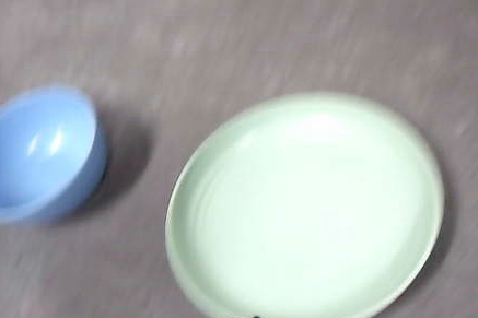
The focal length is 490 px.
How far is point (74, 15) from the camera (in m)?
0.597
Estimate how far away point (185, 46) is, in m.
0.512
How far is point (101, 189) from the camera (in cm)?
45.3
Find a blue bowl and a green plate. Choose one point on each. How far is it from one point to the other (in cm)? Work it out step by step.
Blue bowl: pixel (32, 154), depth ≈ 48.6 cm
Green plate: pixel (305, 211), depth ≈ 37.9 cm
Offset in the image plane ≈ 26.1 cm
Depth offset = 48.6 − 37.9 = 10.7 cm
Straight-line distance = √(offset in the image plane² + depth offset²) = √(26.1² + 10.7²) = 28.2 cm
